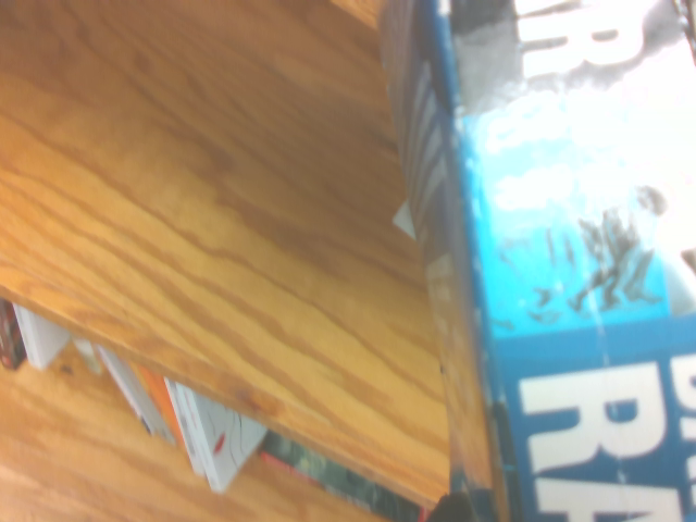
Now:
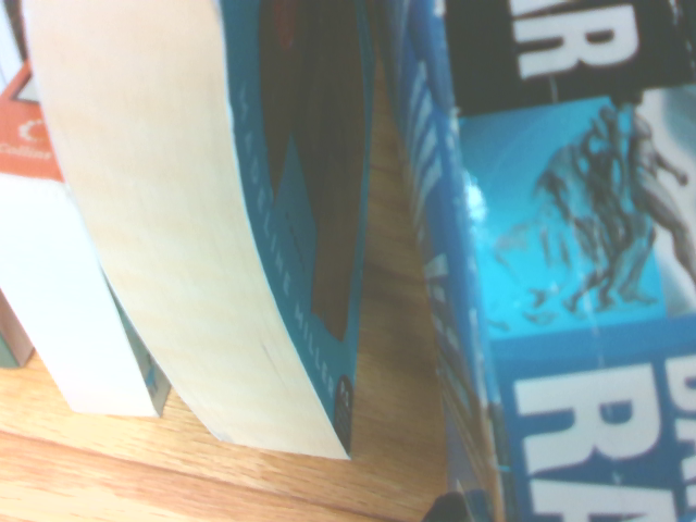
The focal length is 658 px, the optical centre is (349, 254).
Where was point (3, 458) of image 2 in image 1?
out of view
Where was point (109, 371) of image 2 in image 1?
out of view
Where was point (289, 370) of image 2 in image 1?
out of view
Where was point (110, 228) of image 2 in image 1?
out of view
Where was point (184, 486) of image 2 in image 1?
out of view
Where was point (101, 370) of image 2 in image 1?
out of view
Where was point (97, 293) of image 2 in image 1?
out of view
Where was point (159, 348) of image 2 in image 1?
out of view
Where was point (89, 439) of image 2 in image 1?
out of view
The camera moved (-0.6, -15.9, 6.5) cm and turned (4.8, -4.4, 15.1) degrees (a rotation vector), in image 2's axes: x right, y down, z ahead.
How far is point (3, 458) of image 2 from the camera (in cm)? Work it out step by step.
Same point in image 1: out of view, so can't triangulate
Estimated depth ≈ 16.0 cm
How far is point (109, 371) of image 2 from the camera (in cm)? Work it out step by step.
Same point in image 1: out of view, so can't triangulate
Estimated depth ≈ 15.8 cm
